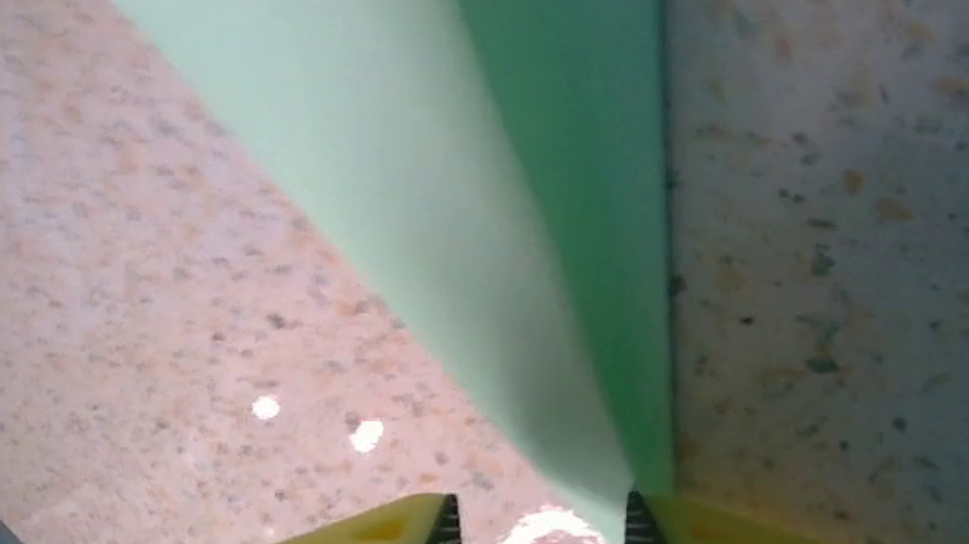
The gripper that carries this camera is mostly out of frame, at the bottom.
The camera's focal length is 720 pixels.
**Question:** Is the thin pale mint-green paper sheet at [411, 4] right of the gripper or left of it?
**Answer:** Left, no doubt.

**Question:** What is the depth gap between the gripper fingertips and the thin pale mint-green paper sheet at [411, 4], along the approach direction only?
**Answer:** Roughly 28 millimeters ahead of the tips.

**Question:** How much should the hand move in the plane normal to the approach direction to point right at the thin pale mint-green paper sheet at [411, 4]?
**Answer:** The gripper should go 17 millimeters left and 62 millimeters up.

